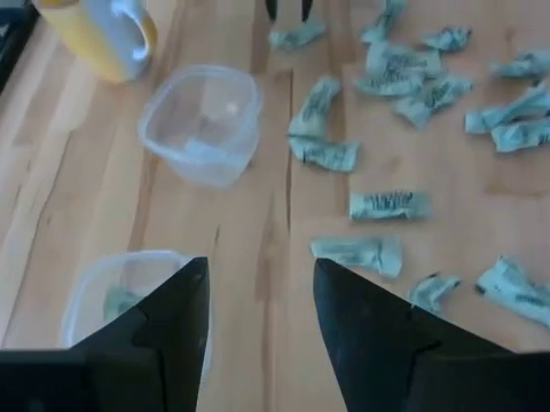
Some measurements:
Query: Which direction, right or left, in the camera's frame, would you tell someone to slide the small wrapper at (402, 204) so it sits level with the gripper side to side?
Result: Left
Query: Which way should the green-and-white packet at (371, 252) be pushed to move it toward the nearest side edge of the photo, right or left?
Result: Right
